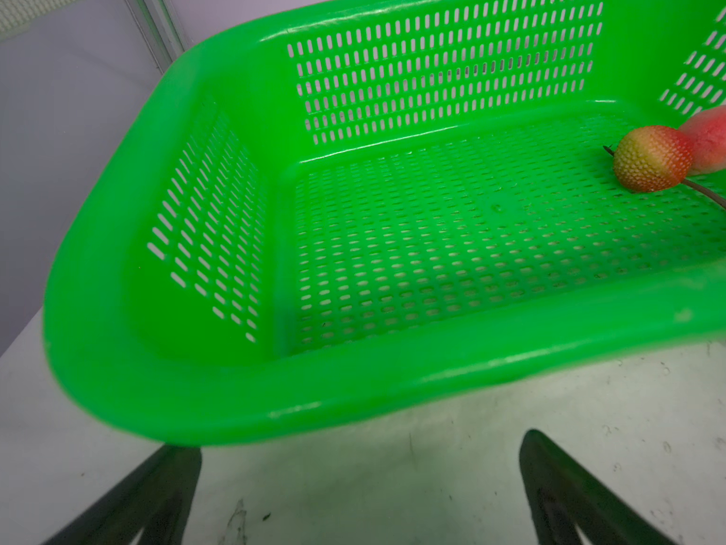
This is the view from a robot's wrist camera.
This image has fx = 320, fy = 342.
Q: Tell me the distance between the camera and the surface at x=116, y=88. Measure in cm. Leave out the unit.
A: 32.1
Q: Give the 3D distance separating the surface at x=116, y=88 and the surface at x=1, y=529. Measure in cm. Leave out the unit.
A: 34.5
Q: Please determine how far apart the surface at x=12, y=371 and the surface at x=360, y=519 are. Measure in cm. Leave out the unit.
A: 22.8
Q: How far off is the surface at x=360, y=519 from whoever took this picture? Measure in cm. Leave out the unit.
A: 12.9
Q: Given 30 cm, is the surface at x=12, y=371 nearer the camera than that? Write 1 for yes and 0 for no.
A: 1
